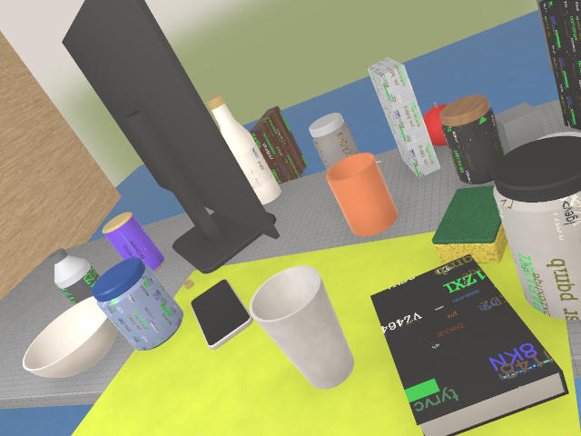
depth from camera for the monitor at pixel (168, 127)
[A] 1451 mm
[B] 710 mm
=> B
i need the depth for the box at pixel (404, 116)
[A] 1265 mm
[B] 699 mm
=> B
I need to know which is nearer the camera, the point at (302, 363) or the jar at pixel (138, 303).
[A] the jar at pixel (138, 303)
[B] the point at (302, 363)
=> B
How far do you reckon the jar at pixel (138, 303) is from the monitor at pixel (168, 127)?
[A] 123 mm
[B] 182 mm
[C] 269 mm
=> C
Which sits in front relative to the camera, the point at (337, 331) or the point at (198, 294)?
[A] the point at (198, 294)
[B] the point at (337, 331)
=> B
